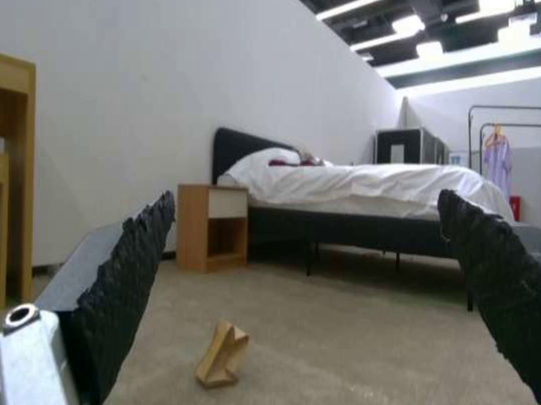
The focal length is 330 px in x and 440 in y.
Please report the distance between the lens and pixel (318, 139).
A: 17.43 metres B: 1.94 metres C: 4.04 metres D: 8.39 metres
C
Please report the distance between the lens and pixel (371, 351).
A: 0.50 metres B: 0.75 metres C: 1.12 metres D: 0.34 metres
C
Please report the distance between the lens and pixel (403, 166).
A: 1.88 metres B: 1.12 metres
A
Please report the distance between the lens and pixel (459, 17).
A: 1.59 metres B: 3.23 metres C: 6.55 metres D: 0.79 metres
C
Please report the distance between the lens and pixel (364, 278).
A: 3.85 metres B: 12.25 metres C: 2.16 metres D: 6.87 metres
C
Please report the distance between the lens and pixel (466, 309).
A: 6.55 metres B: 3.22 metres C: 1.59 metres
C
How far is pixel (418, 3) from me, looking through this camera?
A: 2.08 metres B: 3.58 metres C: 6.16 metres
C
